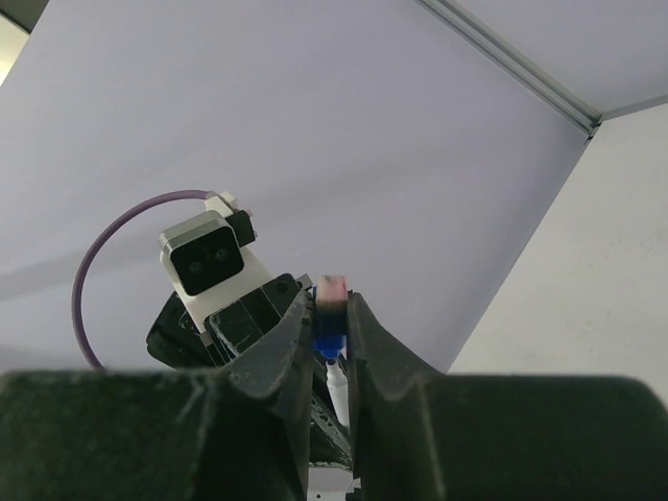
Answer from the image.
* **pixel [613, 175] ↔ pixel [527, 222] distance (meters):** 0.208
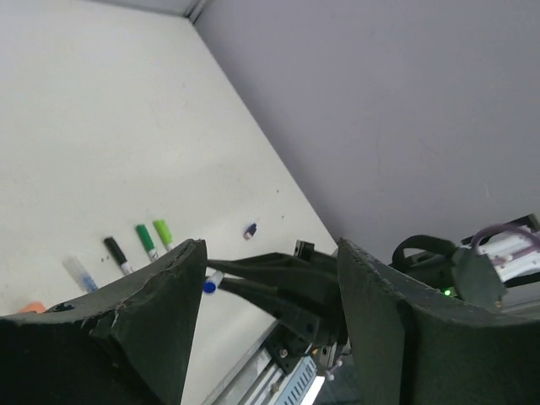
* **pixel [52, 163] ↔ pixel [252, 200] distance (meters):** 0.359
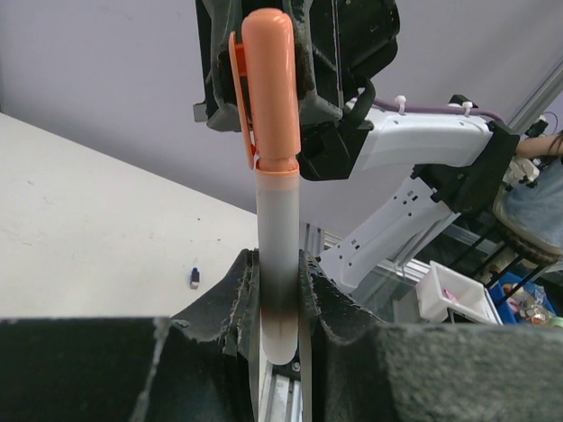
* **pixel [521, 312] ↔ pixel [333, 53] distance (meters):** 2.413
